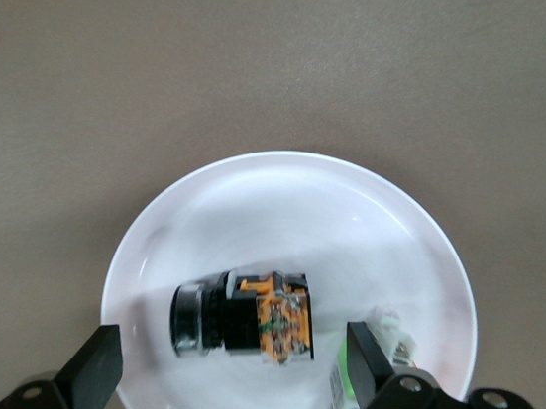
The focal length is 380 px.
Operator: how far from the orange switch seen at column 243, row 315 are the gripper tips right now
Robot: 0.8 in
